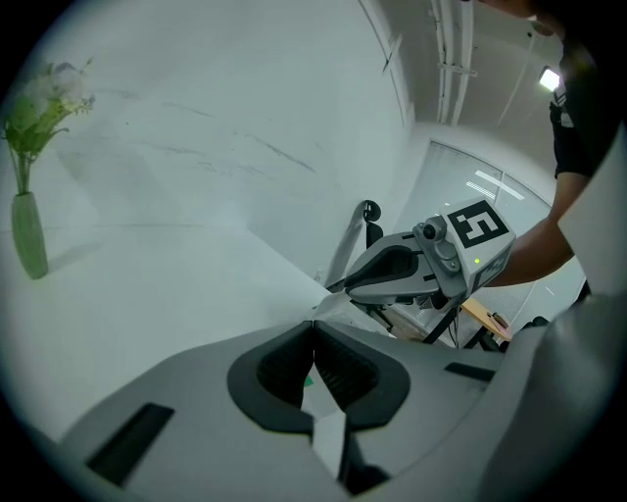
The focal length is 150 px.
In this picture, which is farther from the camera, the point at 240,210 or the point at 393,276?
the point at 240,210

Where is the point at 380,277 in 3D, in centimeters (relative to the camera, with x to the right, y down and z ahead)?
(7.7, 3.2, 16.3)

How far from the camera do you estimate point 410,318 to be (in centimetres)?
202.2

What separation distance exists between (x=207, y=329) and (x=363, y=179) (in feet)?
4.471

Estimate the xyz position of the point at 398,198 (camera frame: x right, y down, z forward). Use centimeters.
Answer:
(121.7, -76.3, 193.3)

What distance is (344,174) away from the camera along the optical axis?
91.6 cm

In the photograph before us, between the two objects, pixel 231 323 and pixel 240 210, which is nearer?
pixel 231 323

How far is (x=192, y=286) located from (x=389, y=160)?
6.370ft

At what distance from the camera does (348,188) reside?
1049mm

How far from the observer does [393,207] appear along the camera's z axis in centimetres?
198.4

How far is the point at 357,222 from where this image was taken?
4.991 ft

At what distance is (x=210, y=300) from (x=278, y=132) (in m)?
0.581

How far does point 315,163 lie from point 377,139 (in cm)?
79.4

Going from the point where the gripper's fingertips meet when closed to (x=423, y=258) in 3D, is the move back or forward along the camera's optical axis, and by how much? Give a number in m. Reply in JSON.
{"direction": "forward", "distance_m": 0.048}

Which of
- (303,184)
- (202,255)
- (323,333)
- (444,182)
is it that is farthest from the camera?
(444,182)

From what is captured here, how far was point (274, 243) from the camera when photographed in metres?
0.743

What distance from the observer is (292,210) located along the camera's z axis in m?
0.728

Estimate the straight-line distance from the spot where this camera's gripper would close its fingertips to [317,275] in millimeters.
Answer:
1313

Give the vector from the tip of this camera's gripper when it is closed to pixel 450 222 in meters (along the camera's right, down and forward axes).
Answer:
(0.151, -0.087, 0.027)

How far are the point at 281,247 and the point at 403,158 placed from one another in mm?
2235

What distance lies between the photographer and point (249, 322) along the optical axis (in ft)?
0.703

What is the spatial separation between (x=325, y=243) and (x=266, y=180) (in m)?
0.755

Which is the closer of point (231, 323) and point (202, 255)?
point (231, 323)

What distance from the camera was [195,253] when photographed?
29.5cm

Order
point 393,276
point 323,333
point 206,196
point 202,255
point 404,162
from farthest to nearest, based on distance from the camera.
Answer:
point 404,162
point 206,196
point 202,255
point 393,276
point 323,333

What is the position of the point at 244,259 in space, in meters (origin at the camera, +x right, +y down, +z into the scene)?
(-0.185, 0.023, 0.366)

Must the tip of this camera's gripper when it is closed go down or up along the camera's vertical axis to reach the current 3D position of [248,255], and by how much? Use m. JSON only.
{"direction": "up", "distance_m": 0.040}
